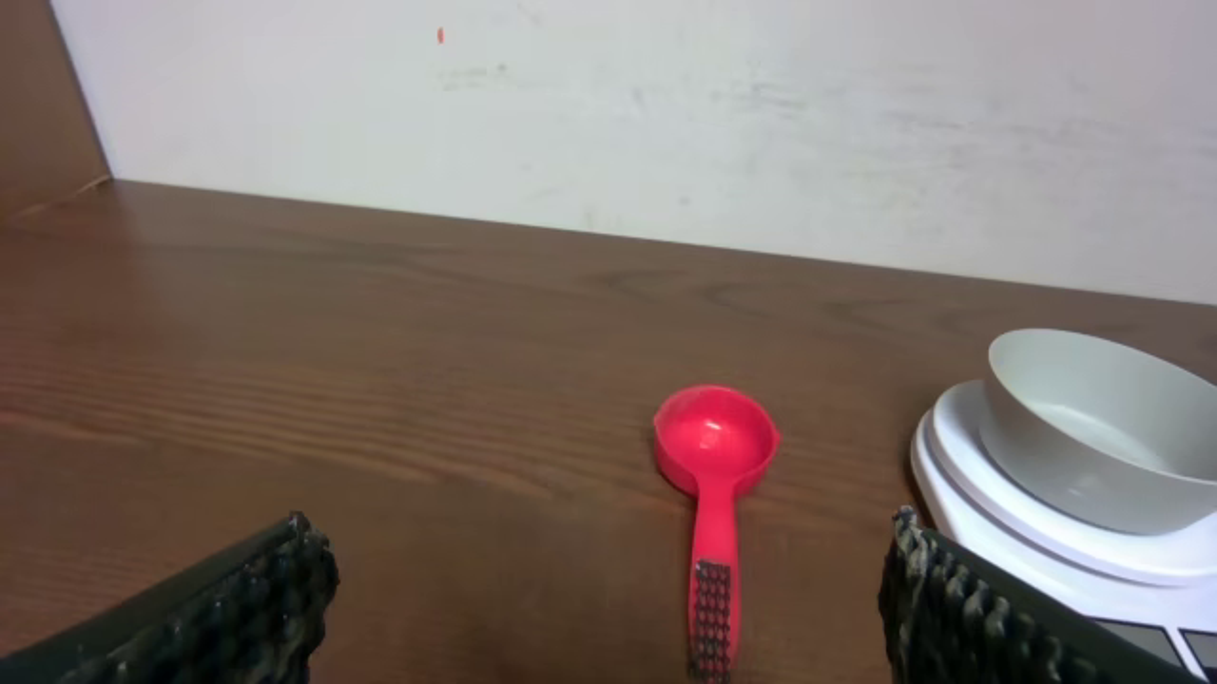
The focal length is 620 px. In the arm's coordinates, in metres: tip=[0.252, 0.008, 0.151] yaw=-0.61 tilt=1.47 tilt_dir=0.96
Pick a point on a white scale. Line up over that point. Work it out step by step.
White scale: at (1134, 580)
Going straight down, the gripper lands: below the image
Gap right in the image ~ 0.245 m
Gap up in the image ~ 0.115 m
Image right, in the arm's axes = (cos(yaw), sin(yaw)) = (cos(-0.61), sin(-0.61)) = (0.820, -0.573)
Image up, in the arm's axes = (-sin(yaw), cos(yaw)) = (0.573, 0.820)
Move = gap right * image right + gap up * image up = 0.245 * (0.820, -0.573) + 0.115 * (0.573, 0.820) = (0.267, -0.046) m
Target = tip + move = (0.252, 0.008) + (0.267, -0.046) = (0.519, -0.038) m
Distance to move = sqrt(0.267**2 + (-0.046)**2) = 0.271 m
Lined up before the move (within 0.02 m)? 0.271 >= 0.02, so no
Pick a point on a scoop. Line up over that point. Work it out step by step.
Scoop: at (715, 434)
Going straight down, the gripper lands: below the image
Gap right in the image ~ 0.069 m
Gap up in the image ~ 0.205 m
Image right, in the arm's axes = (cos(yaw), sin(yaw)) = (cos(-0.61), sin(-0.61)) = (0.820, -0.573)
Image up, in the arm's axes = (-sin(yaw), cos(yaw)) = (0.573, 0.820)
Move = gap right * image right + gap up * image up = 0.069 * (0.820, -0.573) + 0.205 * (0.573, 0.820) = (0.174, 0.129) m
Target = tip + move = (0.252, 0.008) + (0.174, 0.129) = (0.426, 0.137) m
Distance to move = sqrt(0.174**2 + 0.129**2) = 0.217 m
Lined up before the move (within 0.02 m)? 0.217 >= 0.02, so no
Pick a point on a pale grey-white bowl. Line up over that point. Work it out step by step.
Pale grey-white bowl: at (1100, 417)
Going straight down, the gripper lands: below the image
Gap right in the image ~ 0.281 m
Gap up in the image ~ 0.207 m
Image right, in the arm's axes = (cos(yaw), sin(yaw)) = (cos(-0.61), sin(-0.61)) = (0.820, -0.573)
Image up, in the arm's axes = (-sin(yaw), cos(yaw)) = (0.573, 0.820)
Move = gap right * image right + gap up * image up = 0.281 * (0.820, -0.573) + 0.207 * (0.573, 0.820) = (0.349, 0.009) m
Target = tip + move = (0.252, 0.008) + (0.349, 0.009) = (0.601, 0.017) m
Distance to move = sqrt(0.349**2 + 0.009**2) = 0.349 m
Lined up before the move (within 0.02 m)? 0.349 >= 0.02, so no
